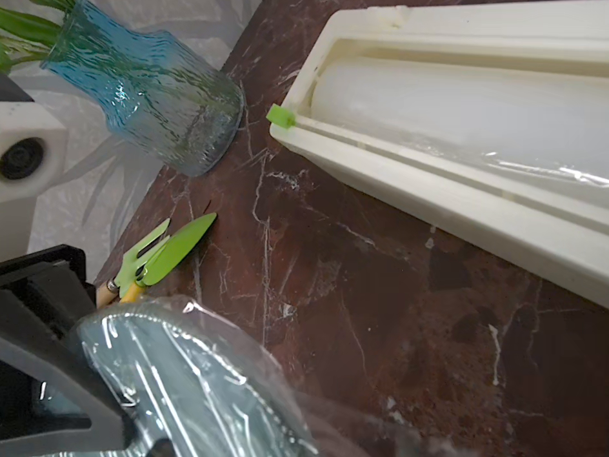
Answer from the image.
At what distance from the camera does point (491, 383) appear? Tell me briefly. Around 21.9 cm.
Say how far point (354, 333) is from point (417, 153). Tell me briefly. Approximately 12.9 cm.
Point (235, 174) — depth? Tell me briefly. Maybe 46.4 cm.
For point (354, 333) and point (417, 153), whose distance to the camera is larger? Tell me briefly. Point (354, 333) is further away.
